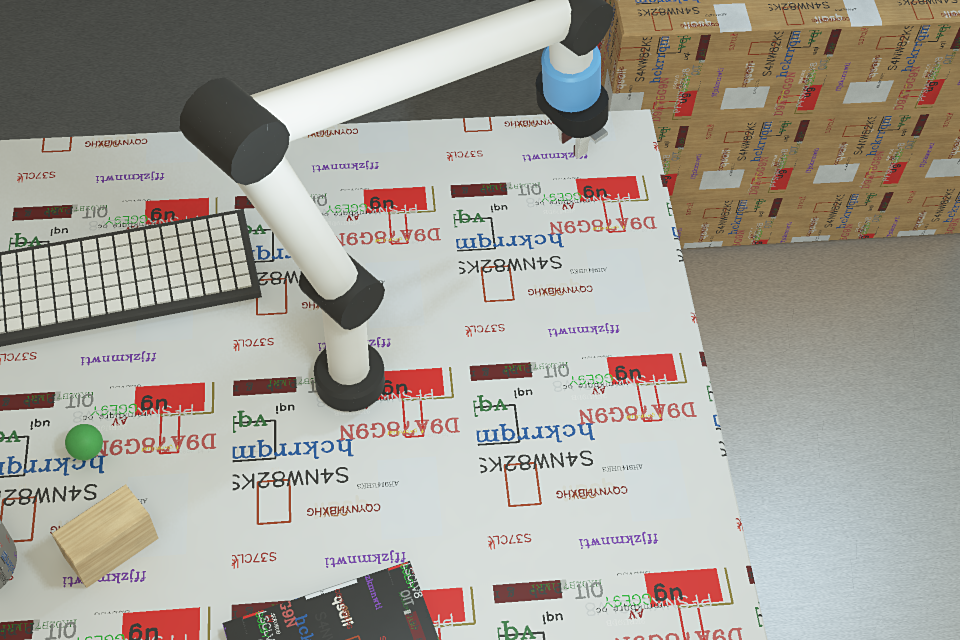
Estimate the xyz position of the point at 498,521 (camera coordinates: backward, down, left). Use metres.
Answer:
(-1.451, 0.218, -0.020)

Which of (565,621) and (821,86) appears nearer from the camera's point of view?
(565,621)

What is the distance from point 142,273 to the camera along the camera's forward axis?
5.239 feet

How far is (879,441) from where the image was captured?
261.0 cm

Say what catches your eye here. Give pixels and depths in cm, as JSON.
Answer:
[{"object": "ball", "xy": [83, 442], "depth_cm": 144.6}]

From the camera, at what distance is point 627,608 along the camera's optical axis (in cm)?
140.1

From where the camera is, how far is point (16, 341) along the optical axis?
1.550 m

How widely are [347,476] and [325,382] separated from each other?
0.356 feet

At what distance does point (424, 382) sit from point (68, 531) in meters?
0.423

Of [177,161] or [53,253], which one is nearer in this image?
[53,253]

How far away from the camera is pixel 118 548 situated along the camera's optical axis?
4.531 ft

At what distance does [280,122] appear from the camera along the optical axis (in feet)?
3.512

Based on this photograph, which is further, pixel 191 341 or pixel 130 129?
pixel 130 129

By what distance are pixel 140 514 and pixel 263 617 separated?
0.164 metres

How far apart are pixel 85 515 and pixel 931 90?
5.902ft

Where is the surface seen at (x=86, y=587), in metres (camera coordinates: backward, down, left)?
(-1.391, 0.277, 0.407)

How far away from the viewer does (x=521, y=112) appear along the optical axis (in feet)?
10.033

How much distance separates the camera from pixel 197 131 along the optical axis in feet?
3.507
